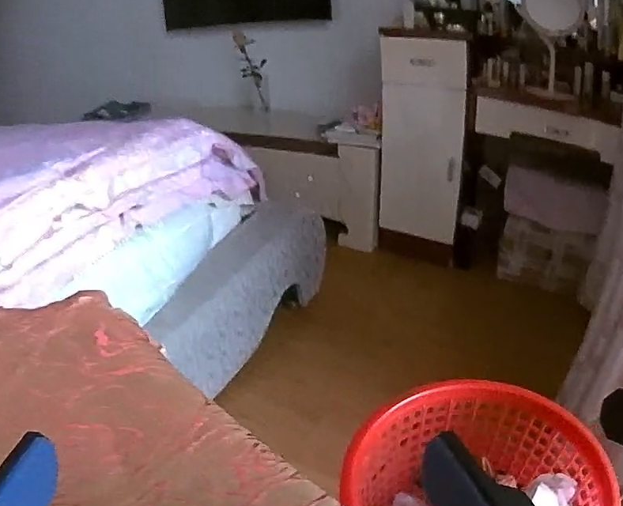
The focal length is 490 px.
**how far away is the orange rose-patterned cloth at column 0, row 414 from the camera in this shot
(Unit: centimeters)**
26 centimeters

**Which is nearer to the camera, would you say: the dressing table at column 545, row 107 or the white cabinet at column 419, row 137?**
the dressing table

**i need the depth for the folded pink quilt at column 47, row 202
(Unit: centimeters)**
76 centimeters

